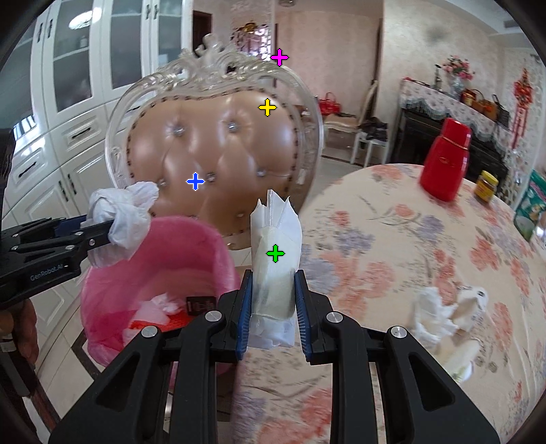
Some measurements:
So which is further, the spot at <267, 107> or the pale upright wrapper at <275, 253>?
the spot at <267, 107>
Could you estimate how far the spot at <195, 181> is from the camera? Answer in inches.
17.9 inches
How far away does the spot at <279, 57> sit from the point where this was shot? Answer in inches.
119.9 inches
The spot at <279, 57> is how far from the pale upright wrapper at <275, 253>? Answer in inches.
170.1 inches
